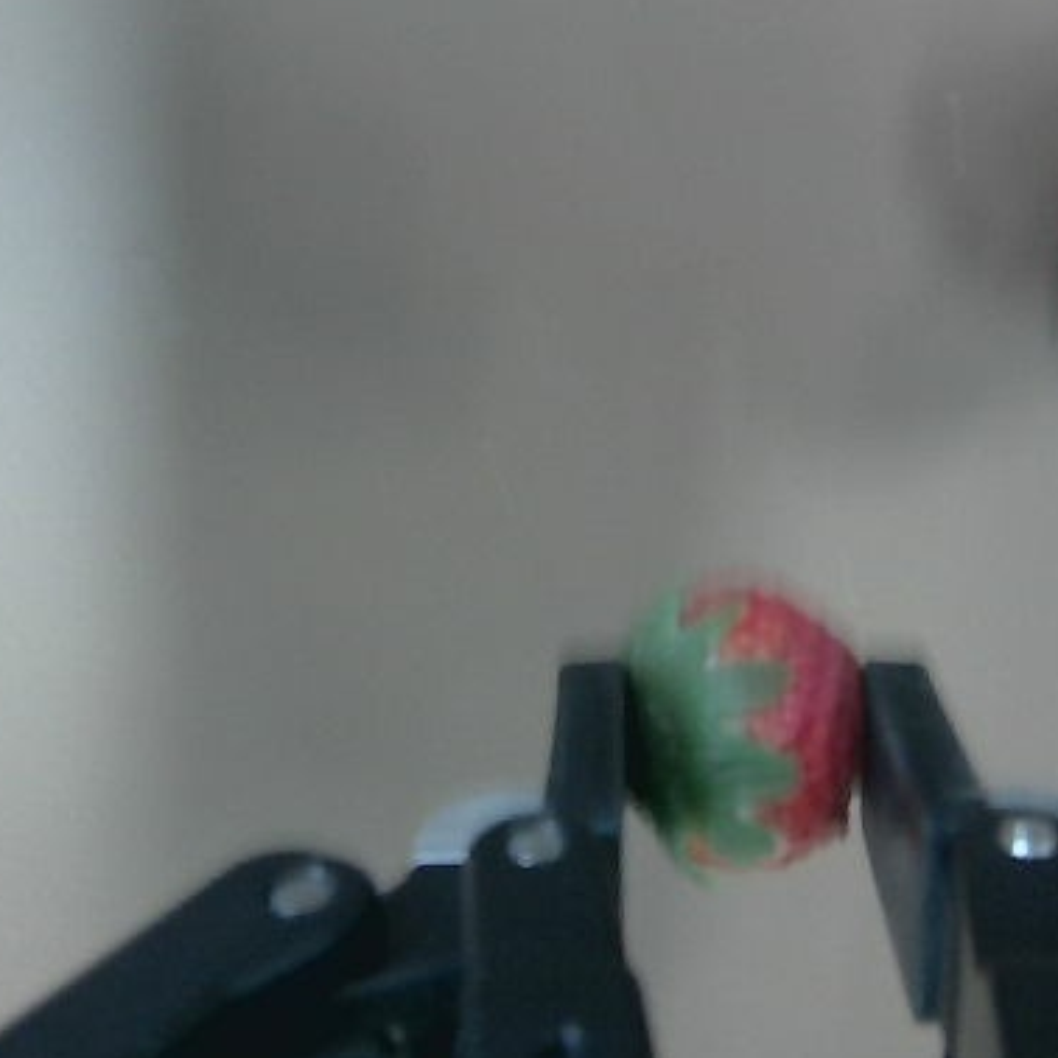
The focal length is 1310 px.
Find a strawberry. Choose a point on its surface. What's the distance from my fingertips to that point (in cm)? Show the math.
Where the fingertips would meet: pixel (744, 740), depth ~ 15.9 cm
Strawberry: pixel (745, 692), depth ~ 13.9 cm
Ahead = object depth - fingertip depth = 13.9 - 15.9 = -2.0 cm
Right of the fingertips ~ -0.1 cm
Down from the fingertips ~ -1.0 cm
Total distance = sqrt(ahead**2 + right**2 + down**2) = sqrt((-2.0)**2 + (-0.1)**2 + (-1.0)**2) = 2.2 cm
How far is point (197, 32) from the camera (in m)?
0.19
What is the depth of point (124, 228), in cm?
20.1
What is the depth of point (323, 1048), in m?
0.10
